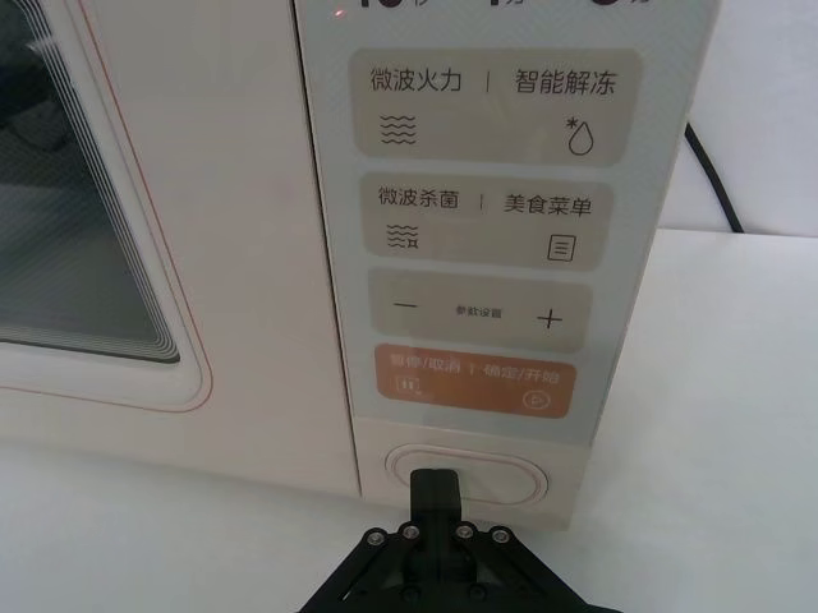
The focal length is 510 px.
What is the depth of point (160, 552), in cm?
20.5
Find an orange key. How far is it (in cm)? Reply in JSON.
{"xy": [473, 381], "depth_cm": 15.2}
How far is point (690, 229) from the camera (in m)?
0.418
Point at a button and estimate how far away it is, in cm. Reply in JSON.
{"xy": [505, 479], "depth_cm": 17.7}
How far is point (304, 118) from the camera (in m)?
0.115
